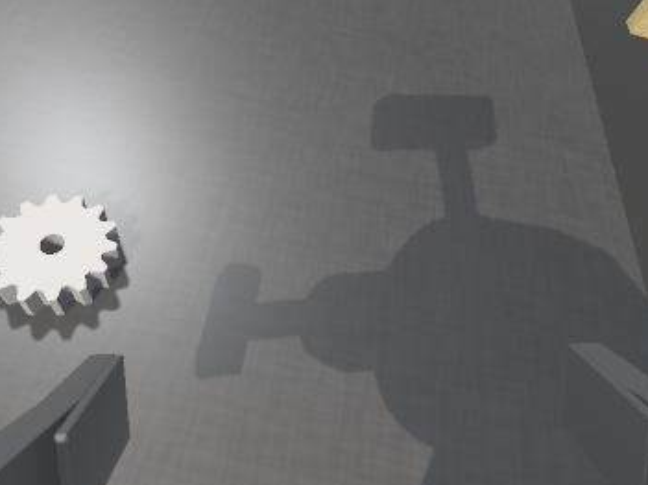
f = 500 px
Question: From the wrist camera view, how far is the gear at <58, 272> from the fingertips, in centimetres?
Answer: 11.7

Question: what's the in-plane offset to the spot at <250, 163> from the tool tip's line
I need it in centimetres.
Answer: left by 3.6, up by 4.1

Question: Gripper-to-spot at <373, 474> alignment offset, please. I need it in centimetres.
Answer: right by 1.3, down by 5.6

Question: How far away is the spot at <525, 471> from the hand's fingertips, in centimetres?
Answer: 10.4

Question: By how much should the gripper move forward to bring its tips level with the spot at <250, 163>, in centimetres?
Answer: 12.8

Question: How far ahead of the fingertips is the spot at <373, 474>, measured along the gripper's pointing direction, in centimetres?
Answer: 4.0

